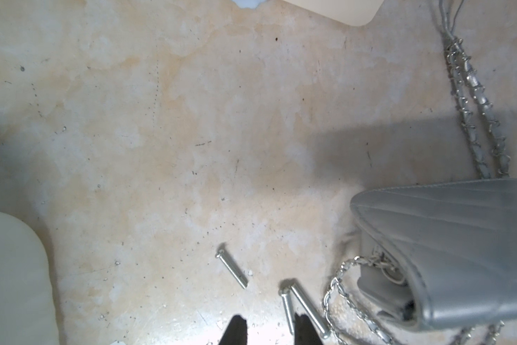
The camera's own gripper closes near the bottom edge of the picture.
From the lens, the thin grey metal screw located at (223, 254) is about 17.9 centimetres away.
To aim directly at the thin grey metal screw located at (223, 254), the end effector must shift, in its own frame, down.
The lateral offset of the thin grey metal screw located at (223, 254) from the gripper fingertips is 2.6 centimetres to the left.
